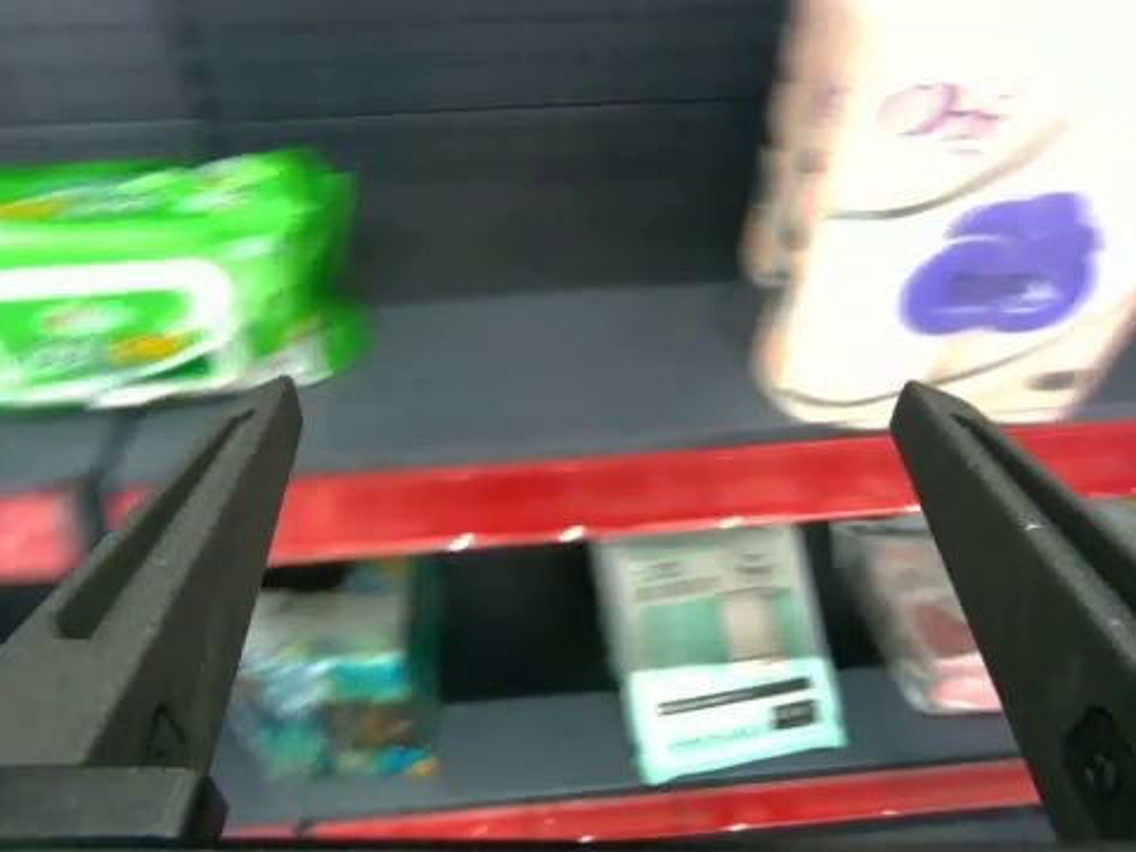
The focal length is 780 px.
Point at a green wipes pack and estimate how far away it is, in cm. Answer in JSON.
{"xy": [100, 285], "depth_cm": 32.8}
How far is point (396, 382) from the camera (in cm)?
40.0
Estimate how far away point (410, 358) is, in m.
0.416
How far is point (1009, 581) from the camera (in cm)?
9.9
